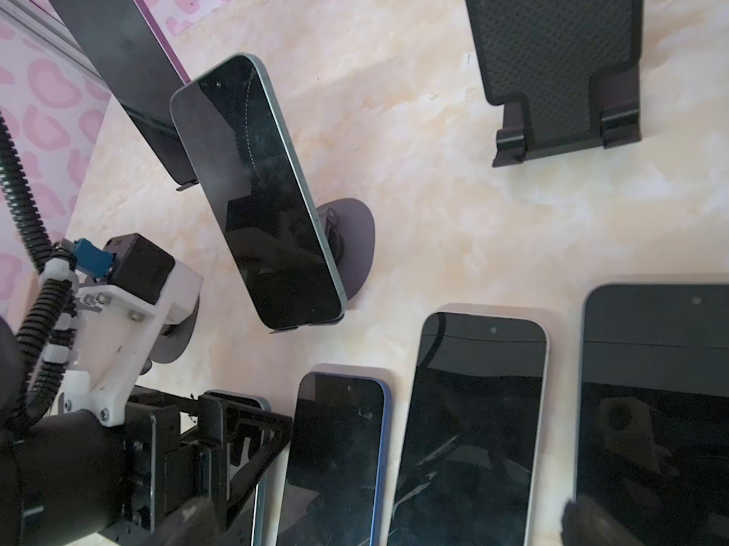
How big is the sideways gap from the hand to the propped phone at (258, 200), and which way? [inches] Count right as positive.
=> -3
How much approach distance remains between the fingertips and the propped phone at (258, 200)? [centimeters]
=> 17
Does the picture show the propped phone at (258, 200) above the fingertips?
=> yes
